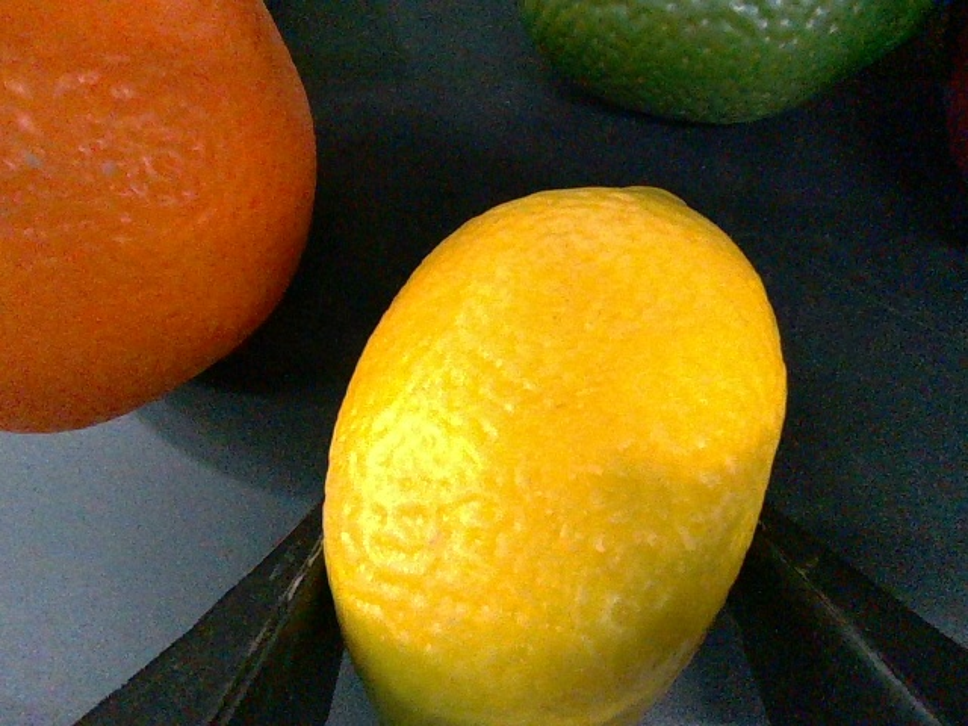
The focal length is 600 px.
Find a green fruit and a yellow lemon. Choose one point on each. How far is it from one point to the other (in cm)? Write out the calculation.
Green fruit: at (711, 55), depth ≈ 9.5 cm
Yellow lemon: at (561, 469), depth ≈ 6.4 cm
Difference across the image ≈ 6.7 cm
Depth difference = 9.5 - 6.4 = 3.1 cm
Total distance = √(difference across the image² + depth difference²) = √(6.7² + 3.1²) = 7.4 cm
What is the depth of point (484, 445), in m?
0.07
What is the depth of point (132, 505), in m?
0.13
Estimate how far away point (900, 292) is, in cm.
12.6
